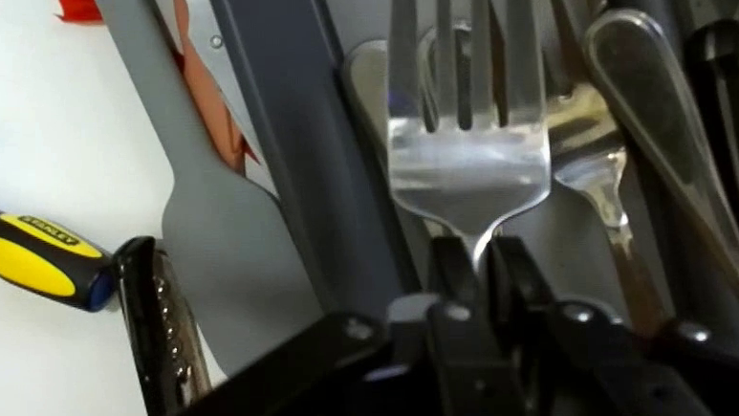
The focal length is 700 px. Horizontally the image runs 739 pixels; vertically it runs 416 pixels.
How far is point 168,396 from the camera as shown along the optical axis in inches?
11.38

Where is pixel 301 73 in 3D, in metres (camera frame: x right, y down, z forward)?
(-0.023, -0.045, 0.232)

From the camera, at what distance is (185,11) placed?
0.257 meters

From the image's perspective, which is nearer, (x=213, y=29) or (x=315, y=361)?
(x=315, y=361)

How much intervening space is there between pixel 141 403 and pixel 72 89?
0.468ft

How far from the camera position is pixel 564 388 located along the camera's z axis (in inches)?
4.59

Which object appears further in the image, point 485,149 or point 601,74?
point 601,74

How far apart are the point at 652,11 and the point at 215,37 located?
144mm

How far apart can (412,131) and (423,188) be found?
1.4cm

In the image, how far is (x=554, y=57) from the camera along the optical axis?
228mm

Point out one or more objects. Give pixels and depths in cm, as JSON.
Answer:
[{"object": "grey spatula", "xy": [236, 245], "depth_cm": 26.9}, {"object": "silver fork", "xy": [470, 159], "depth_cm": 16.6}]

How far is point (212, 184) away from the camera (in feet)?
0.870

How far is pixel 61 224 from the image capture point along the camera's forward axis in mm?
304

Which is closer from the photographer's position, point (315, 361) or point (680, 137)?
point (315, 361)

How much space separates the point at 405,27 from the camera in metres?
0.172

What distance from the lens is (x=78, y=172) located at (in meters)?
0.296

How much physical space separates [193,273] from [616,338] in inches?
7.57

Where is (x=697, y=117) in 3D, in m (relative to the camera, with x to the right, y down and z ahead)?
(0.098, -0.027, 0.214)
